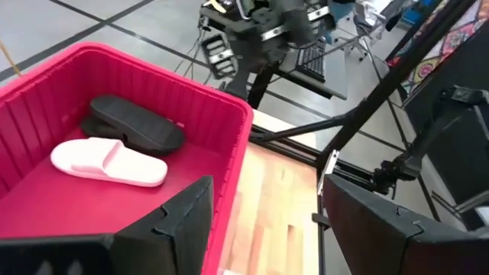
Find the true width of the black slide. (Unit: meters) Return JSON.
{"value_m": 0.107}

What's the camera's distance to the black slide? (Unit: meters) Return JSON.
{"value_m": 0.596}

